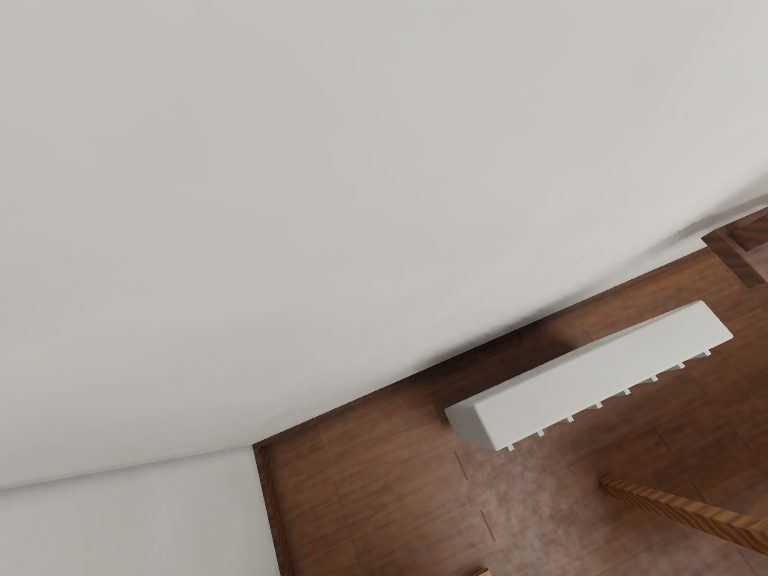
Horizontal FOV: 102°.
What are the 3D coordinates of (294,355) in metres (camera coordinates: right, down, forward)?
(-0.157, 0.119, 0.548)

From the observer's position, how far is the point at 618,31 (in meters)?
0.209

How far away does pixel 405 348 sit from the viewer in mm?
901

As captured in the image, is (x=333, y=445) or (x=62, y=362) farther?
(x=333, y=445)

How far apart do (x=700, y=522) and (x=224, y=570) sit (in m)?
1.518

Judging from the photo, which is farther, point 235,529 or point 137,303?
point 235,529

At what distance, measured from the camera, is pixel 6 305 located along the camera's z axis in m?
0.208

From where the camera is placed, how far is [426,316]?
67.3 centimetres

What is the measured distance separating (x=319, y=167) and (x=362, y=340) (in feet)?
1.538

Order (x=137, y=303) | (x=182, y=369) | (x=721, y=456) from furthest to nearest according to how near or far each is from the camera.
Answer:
1. (x=721, y=456)
2. (x=182, y=369)
3. (x=137, y=303)

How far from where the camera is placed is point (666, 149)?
0.405 metres

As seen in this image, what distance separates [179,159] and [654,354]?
4.161ft

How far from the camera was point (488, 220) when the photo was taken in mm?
382

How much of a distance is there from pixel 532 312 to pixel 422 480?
0.952 meters

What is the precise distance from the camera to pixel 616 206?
528mm

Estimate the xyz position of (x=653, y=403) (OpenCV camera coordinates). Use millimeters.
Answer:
(1368, 586, 1583)

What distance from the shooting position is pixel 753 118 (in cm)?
42.9

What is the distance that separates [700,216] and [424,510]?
154.6cm

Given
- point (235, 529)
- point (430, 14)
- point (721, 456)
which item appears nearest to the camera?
point (430, 14)

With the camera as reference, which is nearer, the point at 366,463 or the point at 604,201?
the point at 604,201

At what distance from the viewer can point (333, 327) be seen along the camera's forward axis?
500mm

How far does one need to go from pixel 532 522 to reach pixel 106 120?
1890 mm

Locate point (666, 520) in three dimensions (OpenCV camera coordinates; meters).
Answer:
(1.267, 1.042, 1.398)
